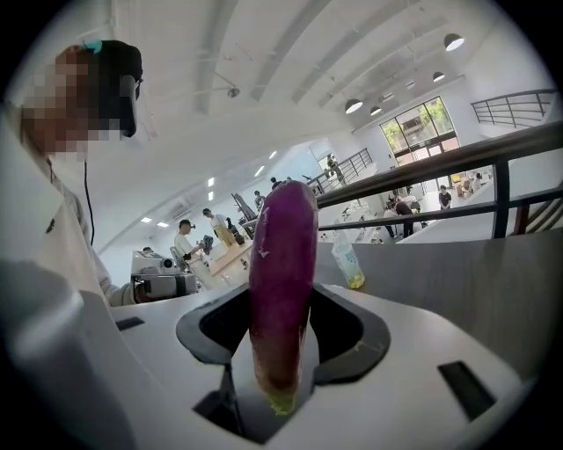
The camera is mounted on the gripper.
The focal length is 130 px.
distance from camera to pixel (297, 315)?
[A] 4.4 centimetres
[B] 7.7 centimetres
B
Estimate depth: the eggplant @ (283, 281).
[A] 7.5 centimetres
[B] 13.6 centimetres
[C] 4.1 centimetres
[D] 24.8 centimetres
A
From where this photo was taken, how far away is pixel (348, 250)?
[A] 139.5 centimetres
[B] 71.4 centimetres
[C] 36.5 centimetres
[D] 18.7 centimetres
C
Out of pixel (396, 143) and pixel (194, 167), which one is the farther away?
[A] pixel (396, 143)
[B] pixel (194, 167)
A
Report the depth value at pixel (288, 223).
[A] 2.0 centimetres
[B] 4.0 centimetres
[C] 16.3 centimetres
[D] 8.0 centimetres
D
